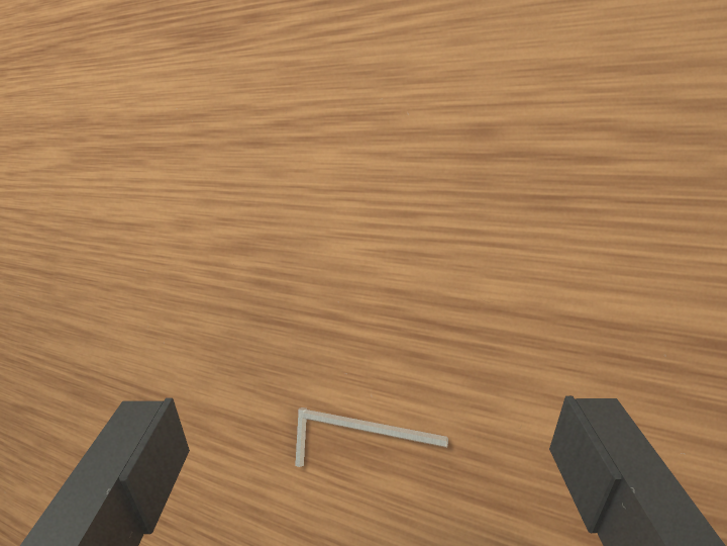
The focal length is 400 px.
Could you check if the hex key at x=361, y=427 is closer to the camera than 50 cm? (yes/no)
Yes
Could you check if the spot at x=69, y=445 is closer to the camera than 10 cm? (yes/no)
No
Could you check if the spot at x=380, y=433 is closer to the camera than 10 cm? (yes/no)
No
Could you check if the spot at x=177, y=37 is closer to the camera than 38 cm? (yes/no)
Yes
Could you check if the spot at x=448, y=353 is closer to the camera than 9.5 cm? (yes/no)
No
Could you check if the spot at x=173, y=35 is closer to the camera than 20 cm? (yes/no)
No
